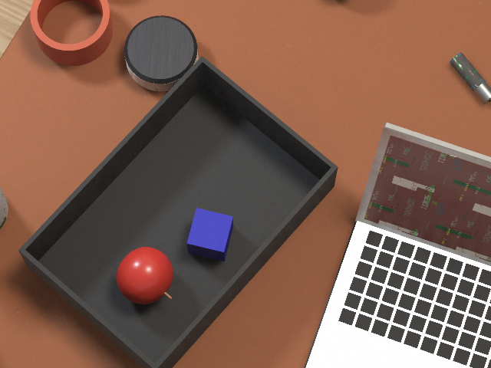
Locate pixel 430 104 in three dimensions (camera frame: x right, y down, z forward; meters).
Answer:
(0.216, -0.093, 1.788)

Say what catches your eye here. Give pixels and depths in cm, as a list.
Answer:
- can (159, 52): 176.9 cm
- battery (472, 77): 177.9 cm

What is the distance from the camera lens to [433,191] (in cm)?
164.1

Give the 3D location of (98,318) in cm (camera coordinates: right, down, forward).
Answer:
(-15.7, 14.4, 163.6)

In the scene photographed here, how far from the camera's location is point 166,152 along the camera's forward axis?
1767 mm

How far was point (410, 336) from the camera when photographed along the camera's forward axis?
5.558ft

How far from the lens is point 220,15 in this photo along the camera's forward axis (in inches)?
71.66

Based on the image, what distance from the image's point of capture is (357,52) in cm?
180.7

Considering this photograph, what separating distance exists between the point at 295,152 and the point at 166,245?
0.593 ft

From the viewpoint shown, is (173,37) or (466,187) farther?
(173,37)

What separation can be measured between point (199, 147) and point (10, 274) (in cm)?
25.9

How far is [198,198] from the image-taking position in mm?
1751

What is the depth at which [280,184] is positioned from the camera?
175.6 cm

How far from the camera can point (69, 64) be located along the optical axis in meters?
1.795

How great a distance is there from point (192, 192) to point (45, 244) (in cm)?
17.9

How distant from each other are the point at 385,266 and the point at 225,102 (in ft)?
0.880
